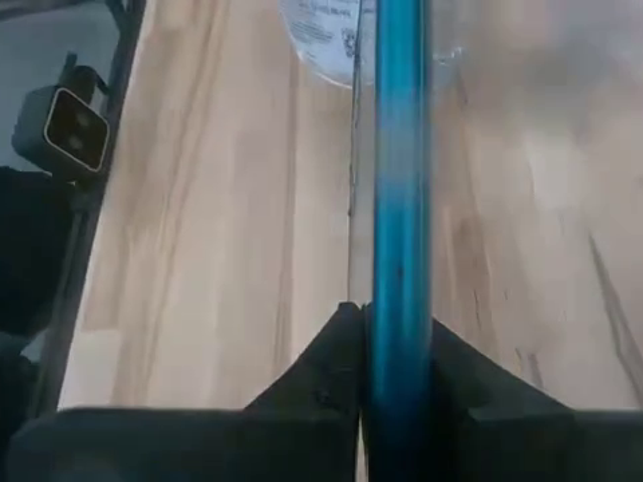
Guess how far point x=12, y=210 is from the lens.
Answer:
~316 mm
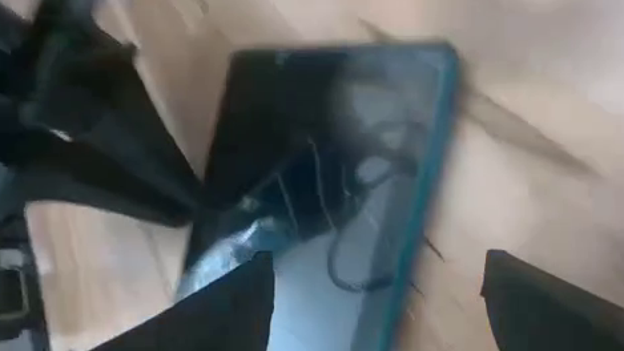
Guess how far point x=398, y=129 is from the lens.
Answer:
~137 mm
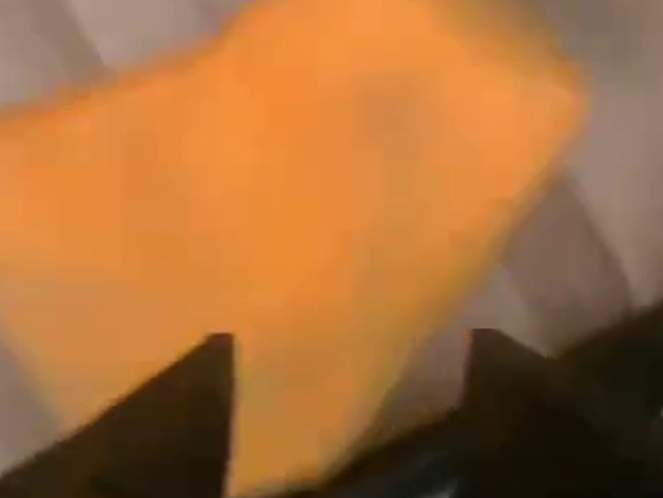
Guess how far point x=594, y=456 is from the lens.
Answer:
~71 mm
